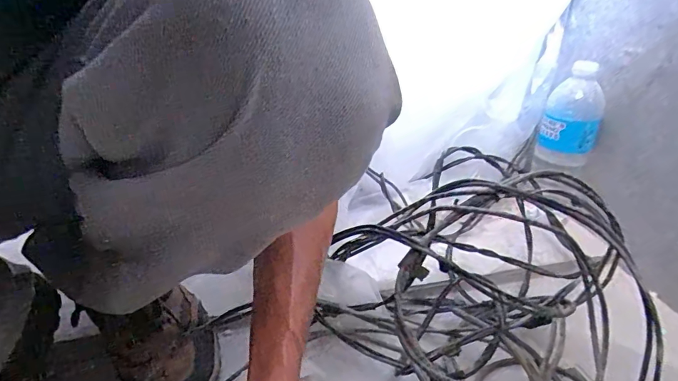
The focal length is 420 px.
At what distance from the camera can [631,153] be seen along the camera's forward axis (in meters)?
0.650

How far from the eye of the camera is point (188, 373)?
414mm

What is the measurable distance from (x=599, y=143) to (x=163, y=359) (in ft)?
2.363

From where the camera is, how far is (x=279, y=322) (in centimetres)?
29.0

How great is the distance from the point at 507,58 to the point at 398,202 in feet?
1.034

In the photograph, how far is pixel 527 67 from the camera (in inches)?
26.99

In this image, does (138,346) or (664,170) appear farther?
(664,170)

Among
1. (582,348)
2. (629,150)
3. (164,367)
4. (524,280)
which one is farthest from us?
(629,150)

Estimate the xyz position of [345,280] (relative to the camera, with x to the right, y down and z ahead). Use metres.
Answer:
(0.008, 0.102, 0.473)

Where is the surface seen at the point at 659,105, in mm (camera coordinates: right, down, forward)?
(461, -123, 603)

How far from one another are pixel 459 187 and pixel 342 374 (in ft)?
0.837

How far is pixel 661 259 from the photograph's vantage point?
1.964 feet

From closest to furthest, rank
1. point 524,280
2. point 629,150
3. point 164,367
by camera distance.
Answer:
point 164,367
point 524,280
point 629,150

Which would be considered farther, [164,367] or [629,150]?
[629,150]

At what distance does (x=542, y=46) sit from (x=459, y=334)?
0.465 metres

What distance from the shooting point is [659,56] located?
1.864 feet

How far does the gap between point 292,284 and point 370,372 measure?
22.3 centimetres

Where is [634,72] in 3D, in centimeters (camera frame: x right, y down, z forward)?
(42.3, -16.9, 60.0)

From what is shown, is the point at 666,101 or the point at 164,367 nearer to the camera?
the point at 164,367

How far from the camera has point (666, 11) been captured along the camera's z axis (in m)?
0.510

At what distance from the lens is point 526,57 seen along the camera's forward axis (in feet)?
2.238

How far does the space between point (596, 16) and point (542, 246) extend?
1.165 ft

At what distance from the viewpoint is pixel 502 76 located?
2.333 ft
